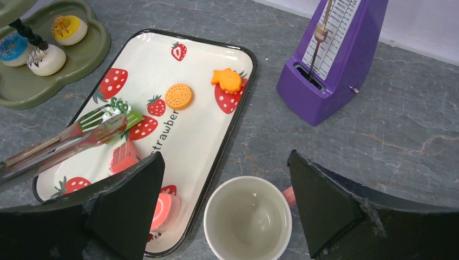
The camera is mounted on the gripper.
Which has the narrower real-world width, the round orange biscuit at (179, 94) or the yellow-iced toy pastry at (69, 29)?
The round orange biscuit.
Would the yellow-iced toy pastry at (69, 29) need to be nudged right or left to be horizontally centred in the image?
Right.
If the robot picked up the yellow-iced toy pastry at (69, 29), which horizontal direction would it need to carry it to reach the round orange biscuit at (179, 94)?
Right.
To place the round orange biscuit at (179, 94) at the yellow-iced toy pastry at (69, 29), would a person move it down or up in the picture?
Up.
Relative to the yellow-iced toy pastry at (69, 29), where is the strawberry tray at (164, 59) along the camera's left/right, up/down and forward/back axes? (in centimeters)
Right 20.1 centimeters / down 7.0 centimeters / back 2.7 centimeters.
